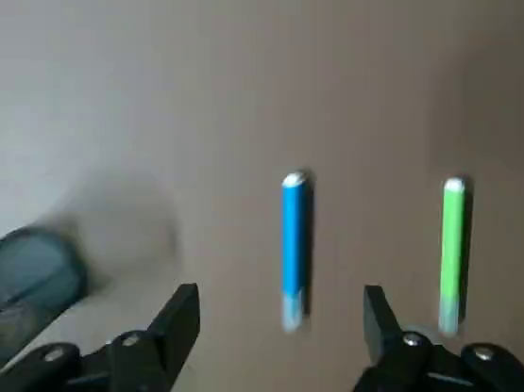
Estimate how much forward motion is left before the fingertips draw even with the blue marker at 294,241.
138 millimeters
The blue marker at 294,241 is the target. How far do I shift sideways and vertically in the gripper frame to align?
right: 1 millimeter and down: 22 millimeters
